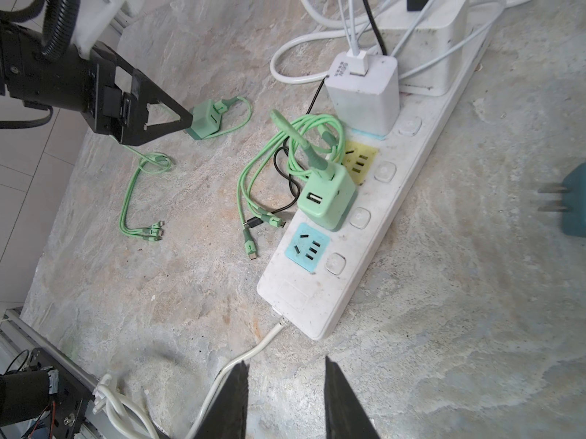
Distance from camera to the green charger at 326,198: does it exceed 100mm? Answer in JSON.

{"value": true}

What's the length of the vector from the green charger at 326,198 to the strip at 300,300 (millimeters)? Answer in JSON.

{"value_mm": 89}

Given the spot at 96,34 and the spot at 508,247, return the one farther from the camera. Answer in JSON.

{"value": "spot at 96,34"}

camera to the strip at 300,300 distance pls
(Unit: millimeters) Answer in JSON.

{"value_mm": 214}

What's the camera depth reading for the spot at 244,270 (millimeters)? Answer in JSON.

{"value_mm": 285}

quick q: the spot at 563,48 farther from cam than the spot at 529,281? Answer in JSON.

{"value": true}

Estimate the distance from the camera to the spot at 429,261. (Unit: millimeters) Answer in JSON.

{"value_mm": 208}

